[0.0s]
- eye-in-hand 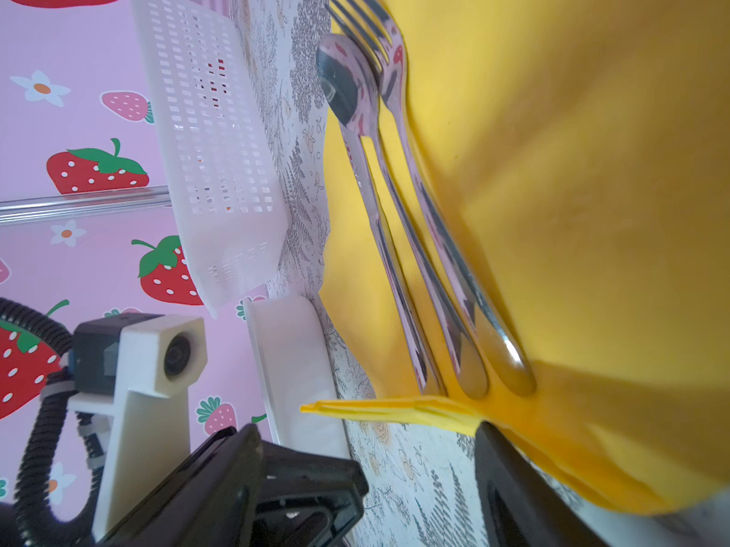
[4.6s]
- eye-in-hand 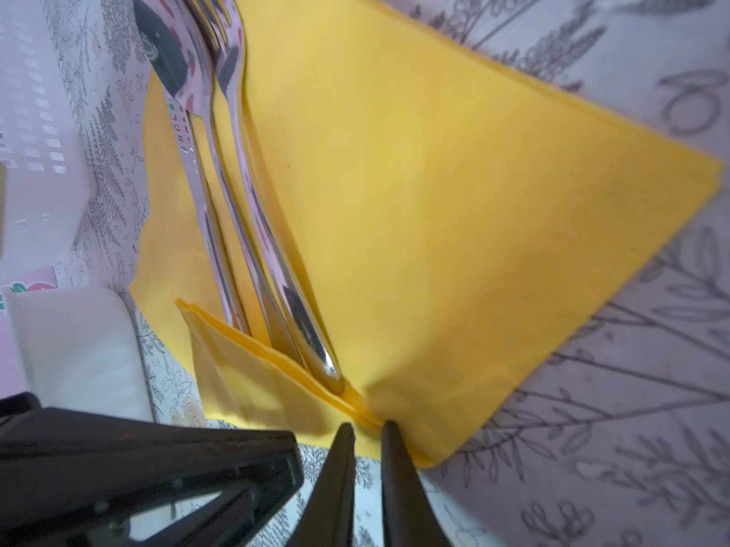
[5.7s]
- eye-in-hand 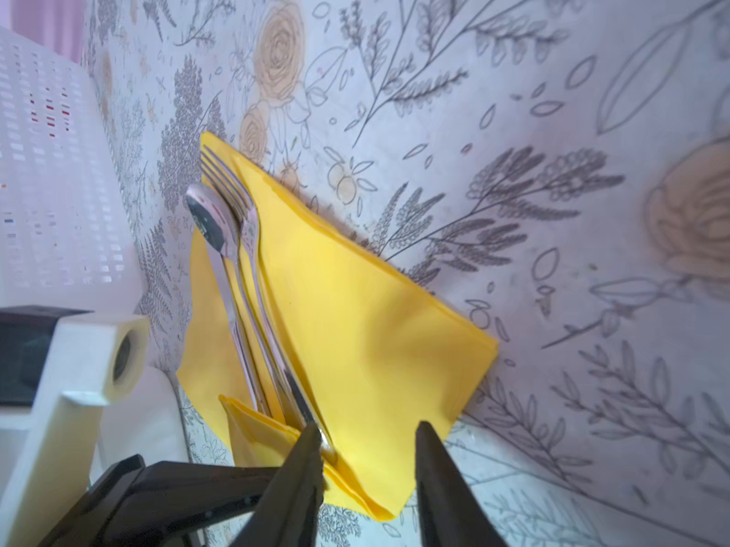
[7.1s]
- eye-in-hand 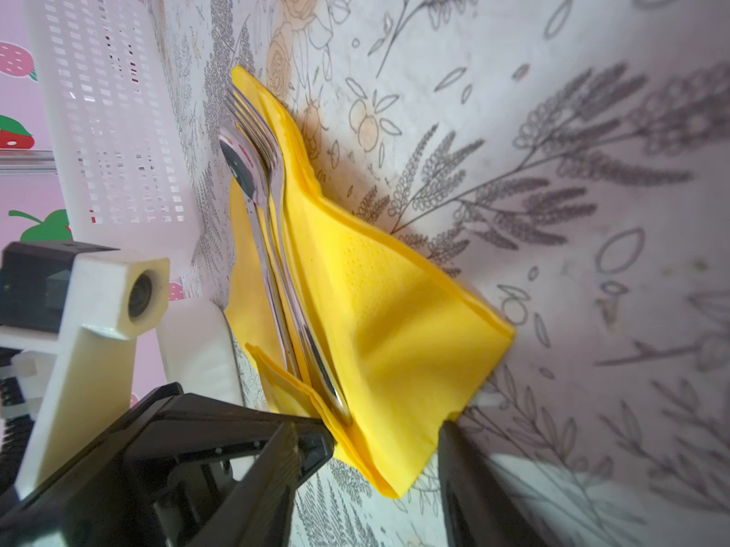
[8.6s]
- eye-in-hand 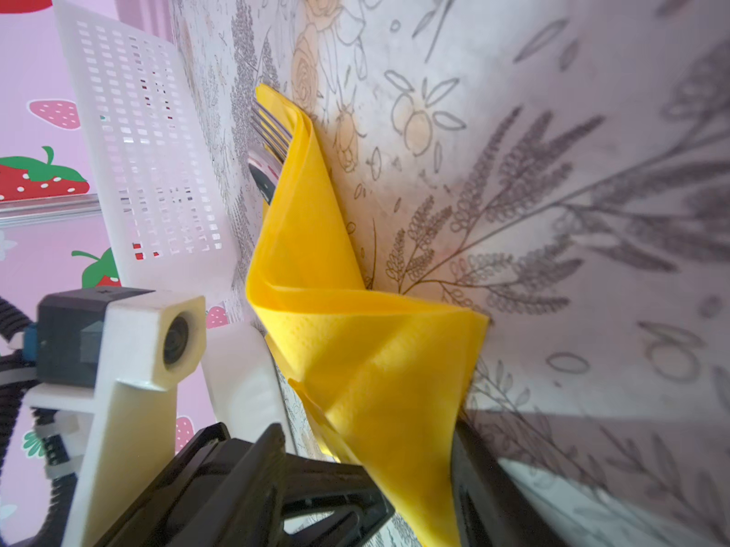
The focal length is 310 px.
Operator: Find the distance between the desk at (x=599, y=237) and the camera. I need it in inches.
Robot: 2.0
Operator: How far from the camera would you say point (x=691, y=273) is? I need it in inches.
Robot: 1.7
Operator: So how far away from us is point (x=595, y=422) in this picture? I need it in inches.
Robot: 2.4
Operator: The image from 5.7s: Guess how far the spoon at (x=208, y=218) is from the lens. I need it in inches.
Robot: 6.9
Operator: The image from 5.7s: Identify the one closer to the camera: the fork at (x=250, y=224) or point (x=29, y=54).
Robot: fork at (x=250, y=224)
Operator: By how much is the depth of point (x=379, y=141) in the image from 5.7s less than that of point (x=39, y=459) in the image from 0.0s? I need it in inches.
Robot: 1.2
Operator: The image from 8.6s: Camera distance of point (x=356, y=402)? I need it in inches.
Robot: 3.7
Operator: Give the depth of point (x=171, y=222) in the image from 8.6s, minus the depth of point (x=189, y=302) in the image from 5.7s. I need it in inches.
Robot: 2.0
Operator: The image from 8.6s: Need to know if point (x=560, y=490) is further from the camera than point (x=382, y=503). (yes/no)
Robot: No
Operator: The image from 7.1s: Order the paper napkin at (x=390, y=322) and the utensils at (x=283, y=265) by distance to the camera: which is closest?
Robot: paper napkin
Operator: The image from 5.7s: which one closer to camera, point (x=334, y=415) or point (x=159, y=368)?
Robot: point (x=334, y=415)
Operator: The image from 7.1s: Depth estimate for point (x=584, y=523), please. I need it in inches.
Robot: 2.7
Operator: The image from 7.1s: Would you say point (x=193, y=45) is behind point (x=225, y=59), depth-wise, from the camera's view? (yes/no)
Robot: Yes
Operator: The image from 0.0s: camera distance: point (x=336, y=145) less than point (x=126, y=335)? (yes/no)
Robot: No
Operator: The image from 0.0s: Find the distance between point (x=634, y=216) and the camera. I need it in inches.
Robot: 2.4
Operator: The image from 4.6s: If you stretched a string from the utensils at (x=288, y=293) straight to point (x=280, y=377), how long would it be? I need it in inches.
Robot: 1.1
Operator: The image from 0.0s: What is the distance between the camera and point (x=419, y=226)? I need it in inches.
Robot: 5.1
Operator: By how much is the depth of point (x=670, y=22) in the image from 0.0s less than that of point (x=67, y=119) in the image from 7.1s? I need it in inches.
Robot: 8.8
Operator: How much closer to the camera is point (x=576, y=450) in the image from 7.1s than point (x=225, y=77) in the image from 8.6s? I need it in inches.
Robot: 6.7
